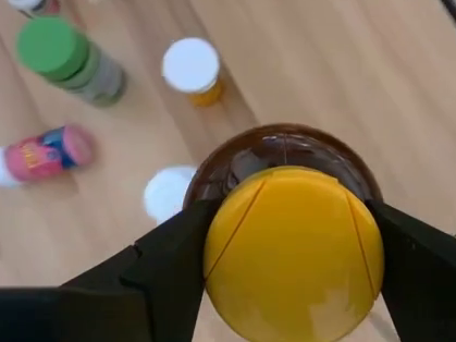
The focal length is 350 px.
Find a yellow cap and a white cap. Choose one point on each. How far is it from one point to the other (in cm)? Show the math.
Yellow cap: at (294, 258), depth ≈ 8.5 cm
White cap: at (192, 59), depth ≈ 28.1 cm
Offset across the image ≈ 11.7 cm
Depth offset = 28.1 − 8.5 = 19.6 cm
Straight-line distance = √(offset across the image² + depth offset²) = √(11.7² + 19.6²) = 22.8 cm
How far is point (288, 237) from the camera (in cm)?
8.5
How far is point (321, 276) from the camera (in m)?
0.09
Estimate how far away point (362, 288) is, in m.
0.09
